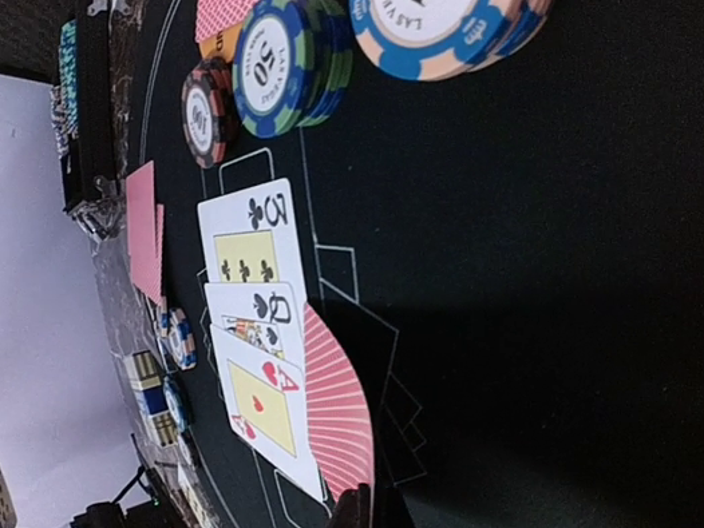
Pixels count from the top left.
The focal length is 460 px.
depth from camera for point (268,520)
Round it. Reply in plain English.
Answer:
About 0.23 m from the camera.
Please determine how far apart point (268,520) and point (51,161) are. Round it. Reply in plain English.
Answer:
About 0.69 m, straight-line.
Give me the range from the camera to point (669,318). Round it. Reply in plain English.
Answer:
That's 0.06 m.
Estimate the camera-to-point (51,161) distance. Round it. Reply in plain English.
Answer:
Maybe 0.64 m.
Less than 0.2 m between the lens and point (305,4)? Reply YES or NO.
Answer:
YES
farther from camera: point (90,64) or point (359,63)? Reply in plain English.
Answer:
I think point (90,64).
